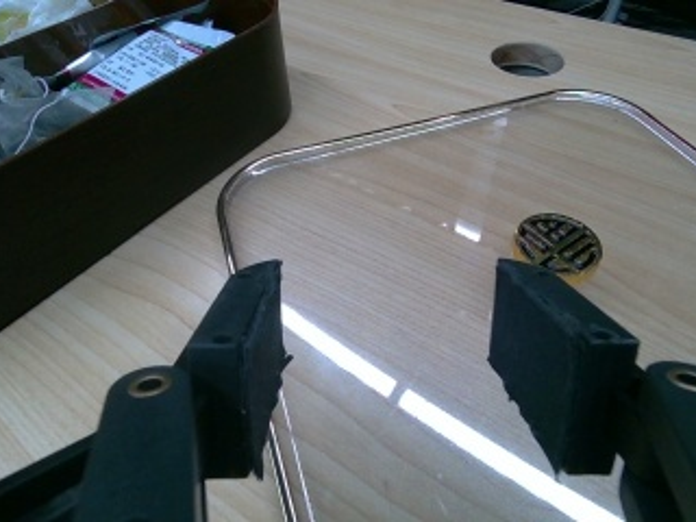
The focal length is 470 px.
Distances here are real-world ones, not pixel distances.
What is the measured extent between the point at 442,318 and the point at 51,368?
0.160 m

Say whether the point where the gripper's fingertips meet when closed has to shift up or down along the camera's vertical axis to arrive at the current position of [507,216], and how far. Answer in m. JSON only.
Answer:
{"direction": "up", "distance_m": 0.028}

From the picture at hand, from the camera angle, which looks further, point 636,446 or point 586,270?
point 586,270

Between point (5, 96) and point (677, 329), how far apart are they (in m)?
0.310

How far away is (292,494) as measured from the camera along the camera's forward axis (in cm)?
15.5

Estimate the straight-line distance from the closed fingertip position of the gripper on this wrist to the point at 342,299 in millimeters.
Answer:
94

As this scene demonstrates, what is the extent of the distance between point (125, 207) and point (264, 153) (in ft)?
0.280

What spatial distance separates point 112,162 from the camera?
205 millimetres

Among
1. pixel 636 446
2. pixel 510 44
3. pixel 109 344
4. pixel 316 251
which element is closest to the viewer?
pixel 636 446

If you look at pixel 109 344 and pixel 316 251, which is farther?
pixel 316 251

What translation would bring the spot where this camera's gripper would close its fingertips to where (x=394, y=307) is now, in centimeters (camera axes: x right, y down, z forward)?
(1.1, 1.3, 8.9)

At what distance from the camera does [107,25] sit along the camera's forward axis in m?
0.297

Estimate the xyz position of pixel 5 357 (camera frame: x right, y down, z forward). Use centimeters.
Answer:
(-14.1, 4.0, 19.2)

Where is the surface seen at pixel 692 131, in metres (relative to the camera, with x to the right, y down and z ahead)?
(0.200, -0.075, 0.273)

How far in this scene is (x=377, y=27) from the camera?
0.375m

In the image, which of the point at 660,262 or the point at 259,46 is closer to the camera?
the point at 660,262

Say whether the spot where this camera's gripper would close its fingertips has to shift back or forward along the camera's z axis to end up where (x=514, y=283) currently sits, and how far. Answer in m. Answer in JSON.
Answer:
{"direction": "back", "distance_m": 0.022}

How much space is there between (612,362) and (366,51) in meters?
0.331

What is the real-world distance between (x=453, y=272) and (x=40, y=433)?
0.573ft

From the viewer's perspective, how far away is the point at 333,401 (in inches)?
6.90

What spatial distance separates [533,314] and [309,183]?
0.187 m

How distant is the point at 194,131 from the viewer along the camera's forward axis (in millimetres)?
233

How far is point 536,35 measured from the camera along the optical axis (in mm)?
356

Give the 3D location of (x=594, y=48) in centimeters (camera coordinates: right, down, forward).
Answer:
(17.8, -15.3, 33.9)

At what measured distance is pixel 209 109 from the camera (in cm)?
23.5

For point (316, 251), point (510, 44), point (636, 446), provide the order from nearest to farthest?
point (636, 446) → point (316, 251) → point (510, 44)

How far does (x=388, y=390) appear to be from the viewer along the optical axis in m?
0.177
